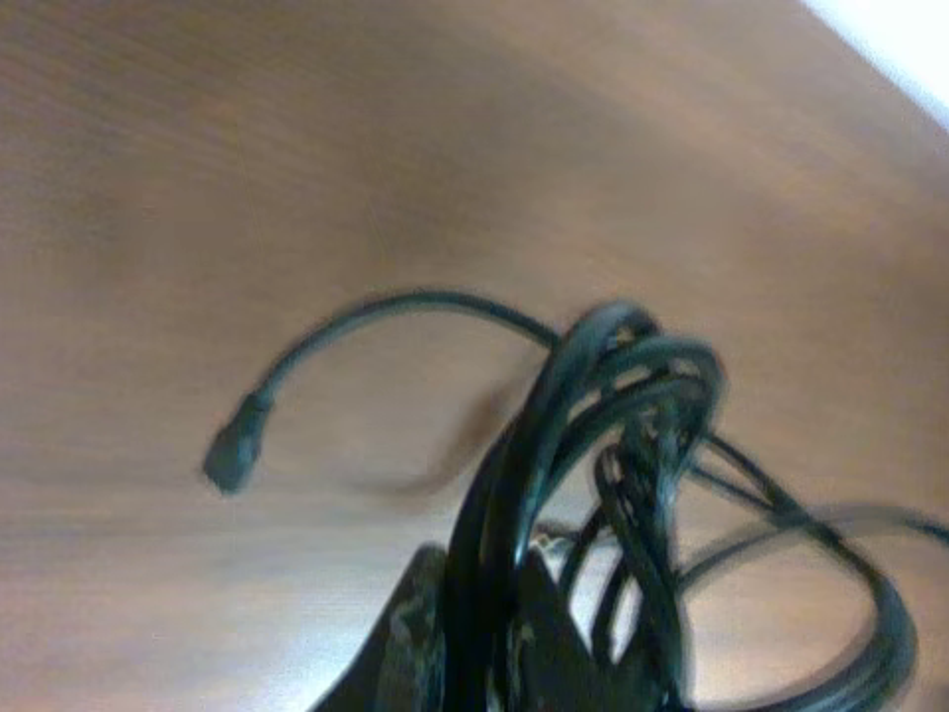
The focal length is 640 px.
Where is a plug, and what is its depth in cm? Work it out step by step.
Pixel: (234, 453)
Edges: (217, 486), (261, 397)
Size in pixels = √((261 - 217)² + (486 - 397)²) = 99 px
Real size ≈ 4.2 cm
Distance from the camera = focal length · real size / size in pixels = 640 · 4.2 / 99 = 27.2 cm
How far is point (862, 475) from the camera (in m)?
0.55
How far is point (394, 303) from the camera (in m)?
0.31
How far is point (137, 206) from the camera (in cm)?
25.1
